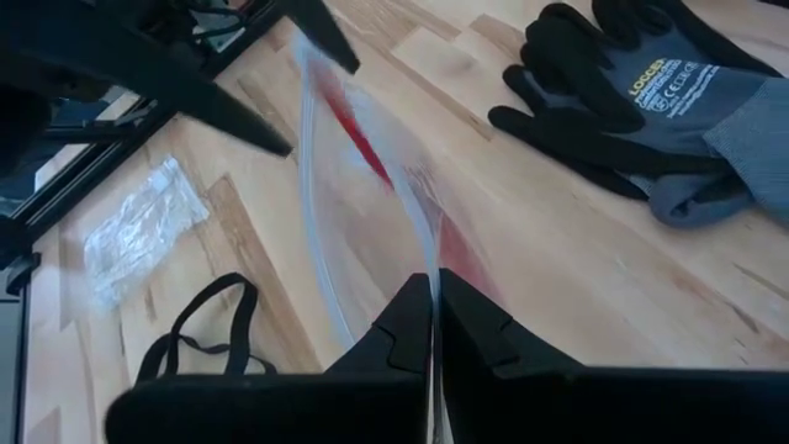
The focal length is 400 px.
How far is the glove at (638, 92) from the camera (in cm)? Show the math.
Physical size ~ 18.4 cm
Edges: (528, 29), (766, 166)
Size in the image = sqrt((766 - 528)**2 + (166 - 29)**2) = 275 px
Depth = focal length * physical size / size in the image = 400 * 18.4 / 275 = 26.8 cm
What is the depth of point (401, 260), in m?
0.31
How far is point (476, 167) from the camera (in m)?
0.32
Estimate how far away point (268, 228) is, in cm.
38.5
